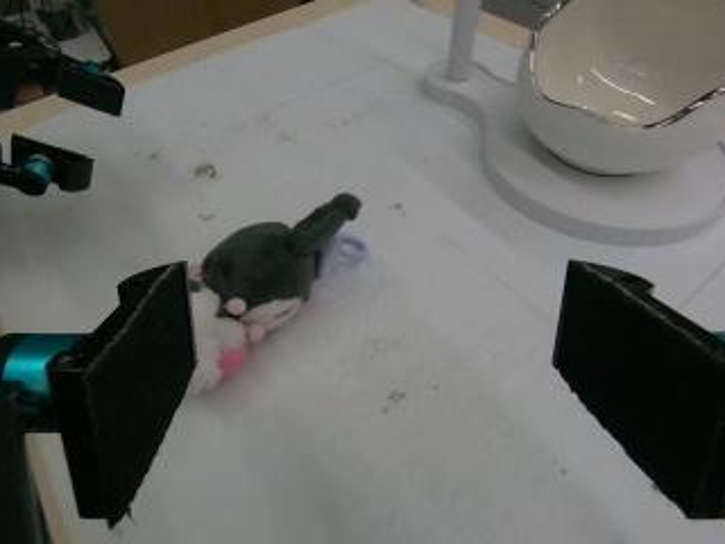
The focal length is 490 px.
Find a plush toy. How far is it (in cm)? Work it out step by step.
Position in the image: (252, 279)
Edges: (224, 241), (291, 315)
Size in the image = sqrt((291 - 224)^2 + (315 - 241)^2) = 100 px
Real size ≈ 5.2 cm
Distance from the camera = focal length * real size / size in the image = 490 * 5.2 / 100 = 25.5 cm
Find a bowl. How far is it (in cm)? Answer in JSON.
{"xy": [642, 71], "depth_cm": 34.4}
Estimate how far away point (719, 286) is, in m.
0.281
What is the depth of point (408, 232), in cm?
32.9
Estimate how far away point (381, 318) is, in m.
0.285
